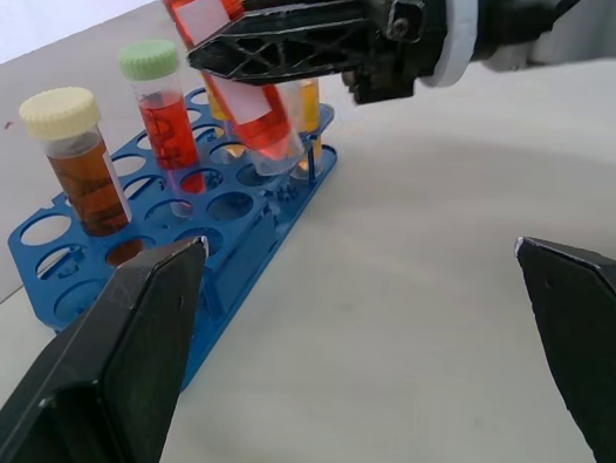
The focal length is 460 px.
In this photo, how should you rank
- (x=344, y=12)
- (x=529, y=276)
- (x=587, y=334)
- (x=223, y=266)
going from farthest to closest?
1. (x=223, y=266)
2. (x=344, y=12)
3. (x=529, y=276)
4. (x=587, y=334)

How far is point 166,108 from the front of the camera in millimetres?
279

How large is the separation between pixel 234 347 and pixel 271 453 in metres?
0.063

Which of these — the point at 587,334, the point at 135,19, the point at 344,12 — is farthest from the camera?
the point at 135,19

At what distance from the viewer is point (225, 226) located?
0.258 meters

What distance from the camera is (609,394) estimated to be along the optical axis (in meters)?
0.070

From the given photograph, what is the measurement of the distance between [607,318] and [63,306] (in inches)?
9.05

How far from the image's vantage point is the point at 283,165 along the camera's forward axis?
259mm

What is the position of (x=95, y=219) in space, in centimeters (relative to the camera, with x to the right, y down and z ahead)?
(-11.5, -0.6, 25.3)

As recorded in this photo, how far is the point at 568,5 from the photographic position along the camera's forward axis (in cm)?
18.0

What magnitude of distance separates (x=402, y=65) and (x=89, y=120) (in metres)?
0.147

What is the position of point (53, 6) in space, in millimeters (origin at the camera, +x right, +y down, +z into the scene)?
(-376, -333, 687)

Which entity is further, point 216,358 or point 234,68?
point 216,358

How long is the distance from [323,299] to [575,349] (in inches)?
7.67

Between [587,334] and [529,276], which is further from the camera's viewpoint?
[529,276]

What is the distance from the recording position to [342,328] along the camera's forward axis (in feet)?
0.826

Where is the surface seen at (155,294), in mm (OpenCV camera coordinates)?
(-24, 10, 73)

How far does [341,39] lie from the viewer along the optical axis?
0.180 meters

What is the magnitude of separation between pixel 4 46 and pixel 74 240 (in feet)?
1.785

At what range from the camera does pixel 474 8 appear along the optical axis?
176 millimetres

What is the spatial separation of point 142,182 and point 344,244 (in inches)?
5.39

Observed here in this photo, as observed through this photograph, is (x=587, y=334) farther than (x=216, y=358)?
No

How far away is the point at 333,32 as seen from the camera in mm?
178
